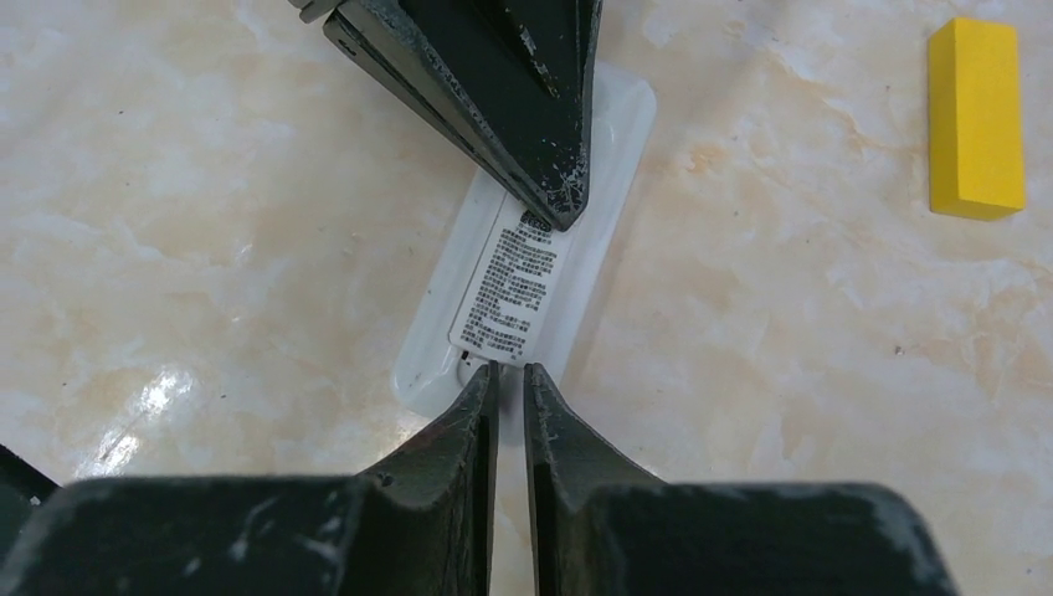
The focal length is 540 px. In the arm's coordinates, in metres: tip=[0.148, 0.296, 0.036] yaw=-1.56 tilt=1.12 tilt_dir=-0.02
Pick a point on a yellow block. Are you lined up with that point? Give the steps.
Yellow block: pixel (974, 61)
Where the gripper would land if lowered vertically: (510, 379)
Offset right in the image ≈ 0.173 m
Offset up in the image ≈ 0.119 m
Image right, in the arm's axes = (cos(yaw), sin(yaw)) = (cos(-1.56), sin(-1.56)) = (0.011, -1.000)
Image up, in the arm's axes = (-sin(yaw), cos(yaw)) = (1.000, 0.011)
Move = offset right × image right + offset up × image up = 0.173 × (0.011, -1.000) + 0.119 × (1.000, 0.011) = (0.121, -0.172) m
Target = tip + move = (0.148, 0.296) + (0.121, -0.172) = (0.269, 0.124) m
Distance to move = √(0.121² + (-0.172)²) = 0.210 m
Lined up (within 0.02 m)? 0.210 ≥ 0.02, so no
